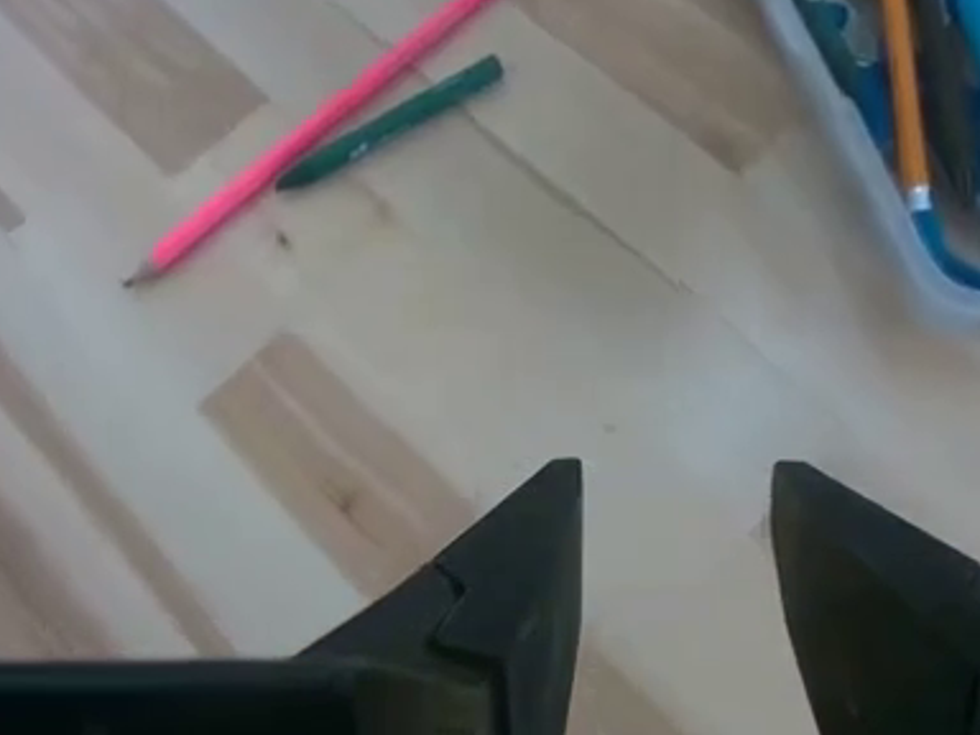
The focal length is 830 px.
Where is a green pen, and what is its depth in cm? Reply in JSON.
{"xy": [458, 88], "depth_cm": 29.3}
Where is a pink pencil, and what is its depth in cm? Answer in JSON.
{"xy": [419, 42], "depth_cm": 30.1}
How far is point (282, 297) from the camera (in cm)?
27.2
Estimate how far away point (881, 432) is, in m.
0.25
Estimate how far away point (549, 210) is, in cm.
27.8
